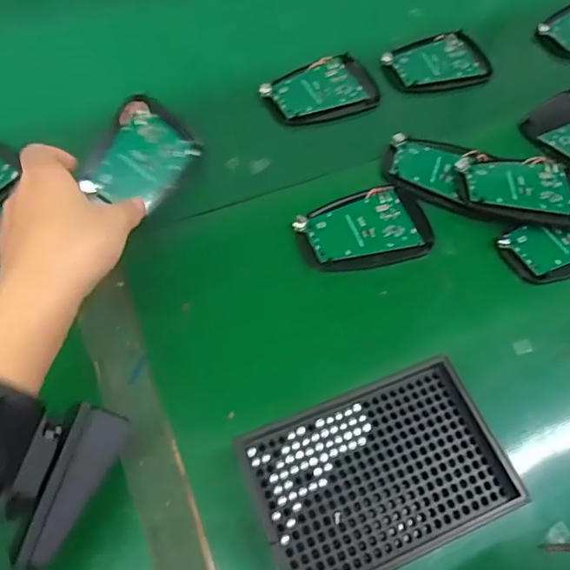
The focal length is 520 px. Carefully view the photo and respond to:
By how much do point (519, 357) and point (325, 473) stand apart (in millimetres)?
153

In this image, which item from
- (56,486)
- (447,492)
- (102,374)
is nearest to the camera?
(56,486)

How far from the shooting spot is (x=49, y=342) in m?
0.23

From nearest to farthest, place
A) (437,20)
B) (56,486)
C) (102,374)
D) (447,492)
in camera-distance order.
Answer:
1. (56,486)
2. (447,492)
3. (102,374)
4. (437,20)

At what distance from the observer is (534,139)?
43.2 cm

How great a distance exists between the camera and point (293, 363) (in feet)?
1.23

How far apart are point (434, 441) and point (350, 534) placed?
0.07 meters

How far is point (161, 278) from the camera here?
363mm

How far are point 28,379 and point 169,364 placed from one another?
141 mm

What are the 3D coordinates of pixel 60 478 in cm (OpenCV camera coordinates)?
(-9.8, 8.4, 22.8)

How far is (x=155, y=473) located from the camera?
0.29m

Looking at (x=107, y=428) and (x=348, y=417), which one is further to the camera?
(x=348, y=417)

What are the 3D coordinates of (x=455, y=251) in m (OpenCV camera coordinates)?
(0.123, -0.024, 0.379)

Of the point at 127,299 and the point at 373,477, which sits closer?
the point at 373,477

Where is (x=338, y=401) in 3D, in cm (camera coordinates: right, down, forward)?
(3.1, 6.9, 30.8)

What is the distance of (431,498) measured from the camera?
0.932 ft

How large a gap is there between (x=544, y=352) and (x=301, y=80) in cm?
29.1

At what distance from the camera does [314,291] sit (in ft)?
1.25

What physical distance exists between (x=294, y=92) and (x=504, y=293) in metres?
0.24

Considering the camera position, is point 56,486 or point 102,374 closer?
point 56,486

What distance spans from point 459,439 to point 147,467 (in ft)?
0.58

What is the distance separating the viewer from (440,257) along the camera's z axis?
378mm

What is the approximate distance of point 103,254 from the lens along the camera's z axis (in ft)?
0.87
